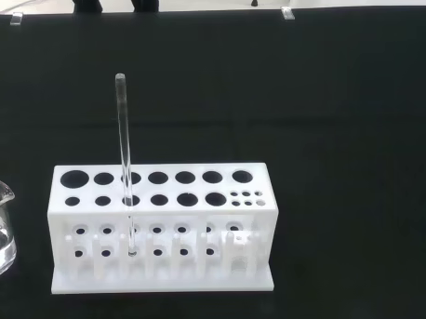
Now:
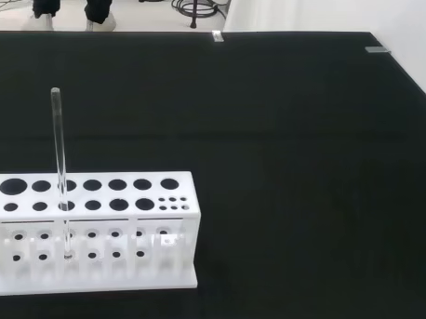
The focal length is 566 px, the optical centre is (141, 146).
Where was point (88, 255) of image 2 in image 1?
[154, 252]
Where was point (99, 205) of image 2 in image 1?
[165, 199]
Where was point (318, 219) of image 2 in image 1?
[408, 214]
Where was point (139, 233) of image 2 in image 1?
[208, 229]
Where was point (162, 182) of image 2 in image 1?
[234, 175]
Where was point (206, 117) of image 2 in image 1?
[278, 102]
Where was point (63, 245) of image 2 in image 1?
[127, 241]
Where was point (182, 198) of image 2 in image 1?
[257, 193]
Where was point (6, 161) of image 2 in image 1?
[64, 151]
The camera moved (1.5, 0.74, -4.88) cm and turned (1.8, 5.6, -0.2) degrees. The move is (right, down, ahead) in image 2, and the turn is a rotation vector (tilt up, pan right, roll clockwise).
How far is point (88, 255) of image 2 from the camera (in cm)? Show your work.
In image 1: (154, 252)
Lens distortion: small
Without the rotation = (154, 252) rotated by (-1.8, -5.6, 0.2) degrees = (98, 271)
Parallax in y = 271 - 255 = 16 px
Pixels from centre = 271 - 146 = 125 px
Depth = (focal length · move down - pixels from centre · move ahead) / parallax = (566 · 0.74 - 125 · (-4.88)) / 16 = (418.84 - (-610)) / 16 = 1028.84 / 16 = 64.3 cm
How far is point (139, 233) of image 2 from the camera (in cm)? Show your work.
In image 1: (208, 229)
Lens distortion: small
Without the rotation = (208, 229) rotated by (-1.8, -5.6, 0.2) degrees = (152, 247)
Parallax in y = 247 - 233 = 14 px
Pixels from centre = 247 - 146 = 101 px
Depth = (focal length · move down - pixels from centre · move ahead) / parallax = (566 · 0.74 - 101 · (-4.88)) / 14 = (418.84 - (-492.88)) / 14 = 911.72 / 14 = 65.1 cm
